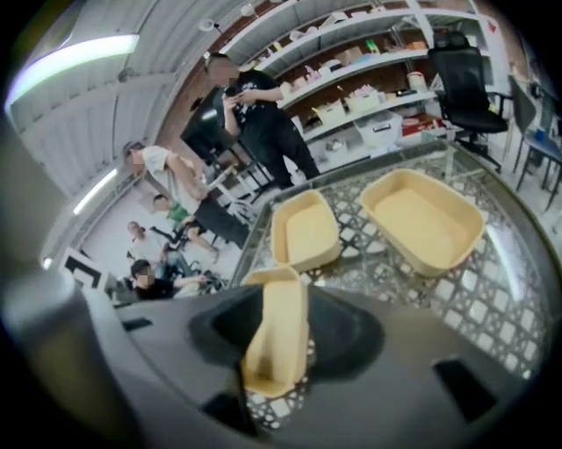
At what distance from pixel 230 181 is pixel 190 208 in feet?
6.167

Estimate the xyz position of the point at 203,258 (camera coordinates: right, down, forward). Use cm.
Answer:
(-145.4, 69.2, 205.2)

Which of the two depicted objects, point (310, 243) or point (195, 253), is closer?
point (310, 243)

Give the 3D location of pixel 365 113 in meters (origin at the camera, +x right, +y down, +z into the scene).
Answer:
(0.724, -0.960, 0.893)

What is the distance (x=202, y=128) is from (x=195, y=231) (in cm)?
143.5

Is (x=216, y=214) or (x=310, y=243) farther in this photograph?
(x=216, y=214)

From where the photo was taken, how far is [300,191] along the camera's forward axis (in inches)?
16.16

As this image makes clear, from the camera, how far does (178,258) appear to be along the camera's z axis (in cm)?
142.1

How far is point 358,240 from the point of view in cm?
20.8

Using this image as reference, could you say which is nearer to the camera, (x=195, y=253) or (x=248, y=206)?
(x=248, y=206)

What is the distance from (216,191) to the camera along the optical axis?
2871 mm

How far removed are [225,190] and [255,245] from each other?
1.919 m

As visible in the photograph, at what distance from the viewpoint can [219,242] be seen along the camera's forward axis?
6.753 ft

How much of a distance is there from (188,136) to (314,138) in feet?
6.112

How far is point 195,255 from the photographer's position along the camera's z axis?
7.700 ft

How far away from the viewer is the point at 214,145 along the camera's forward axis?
1593 mm

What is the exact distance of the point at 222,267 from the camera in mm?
1565

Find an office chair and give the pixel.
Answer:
(465,79)
